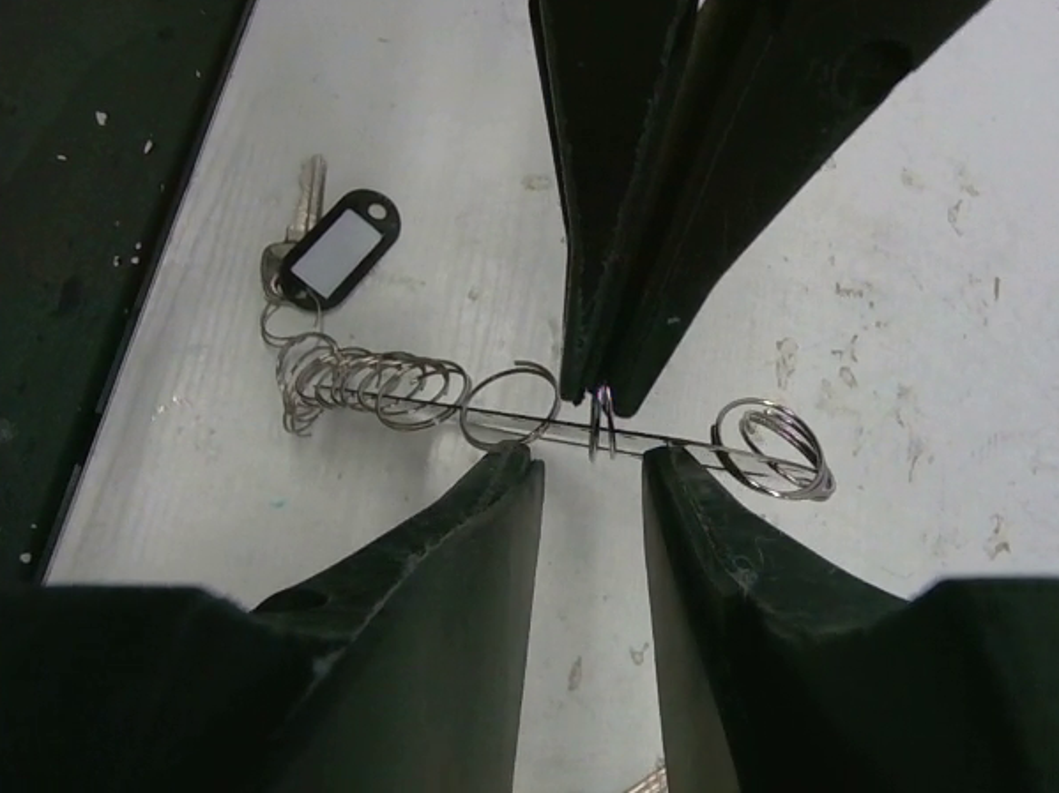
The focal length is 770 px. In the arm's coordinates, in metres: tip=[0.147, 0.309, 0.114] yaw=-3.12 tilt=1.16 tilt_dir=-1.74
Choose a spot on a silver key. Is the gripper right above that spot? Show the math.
Silver key: at (315, 166)
Going straight down, the gripper lands at: (456, 501)
Gap right in the picture ≈ -0.053 m
Gap up in the picture ≈ 0.108 m
Picture right, in the arm's axes = (cos(yaw), sin(yaw)) = (cos(-3.12), sin(-3.12)) = (-1.000, -0.022)
Picture up, in the arm's axes = (-sin(yaw), cos(yaw)) = (0.022, -1.000)
Move = gap right * picture right + gap up * picture up = -0.053 * (-1.000, -0.022) + 0.108 * (0.022, -1.000) = (0.055, -0.107) m
Goal = tip + move = (0.147, 0.309) + (0.055, -0.107) = (0.202, 0.202) m
Distance to move = sqrt(0.055^2 + (-0.107)^2) = 0.120 m
Lined up (within 0.02 m)? 0.120 >= 0.02, so no
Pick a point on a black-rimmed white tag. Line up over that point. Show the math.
Black-rimmed white tag: at (347, 244)
Going straight down, the gripper lands at: (456, 501)
Gap right in the picture ≈ -0.040 m
Gap up in the picture ≈ 0.083 m
Picture right, in the arm's axes = (cos(yaw), sin(yaw)) = (cos(-3.12), sin(-3.12)) = (-1.000, -0.022)
Picture up, in the arm's axes = (-sin(yaw), cos(yaw)) = (0.022, -1.000)
Move = gap right * picture right + gap up * picture up = -0.040 * (-1.000, -0.022) + 0.083 * (0.022, -1.000) = (0.042, -0.082) m
Goal = tip + move = (0.147, 0.309) + (0.042, -0.082) = (0.189, 0.227) m
Distance to move = sqrt(0.042^2 + (-0.082)^2) = 0.092 m
Lined up before moving (within 0.02 m)? 0.092 >= 0.02, so no
